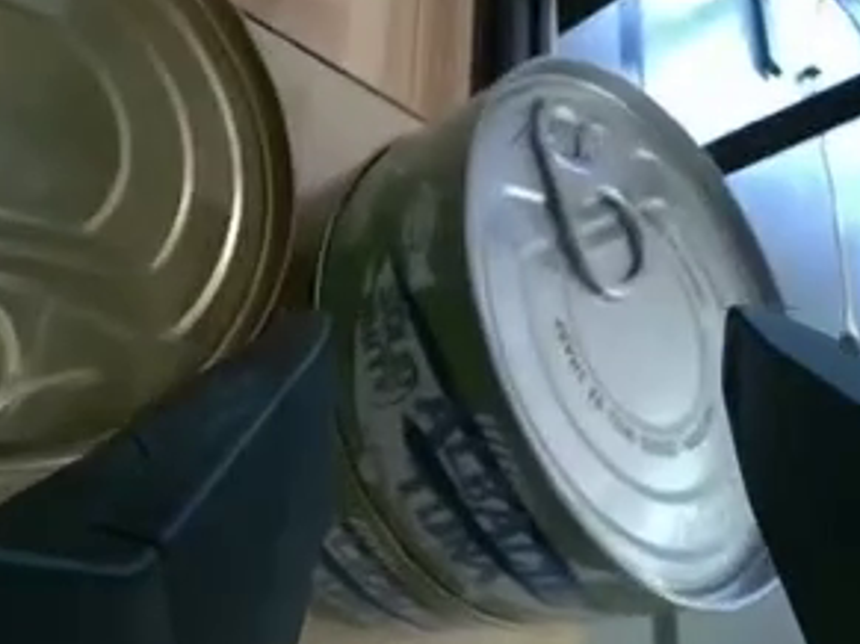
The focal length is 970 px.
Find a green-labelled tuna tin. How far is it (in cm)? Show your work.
Position in the image: (539, 264)
Opposite edges: (539, 63), (556, 609)
Size in the image = √((556 - 539)² + (609 - 63)²) = 546 px
True size ≈ 7.7 cm
Depth = focal length × true size / size in the image = 970 × 7.7 / 546 = 13.7 cm
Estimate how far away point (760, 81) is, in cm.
288.4
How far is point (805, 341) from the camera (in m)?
0.095
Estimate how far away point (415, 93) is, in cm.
30.0
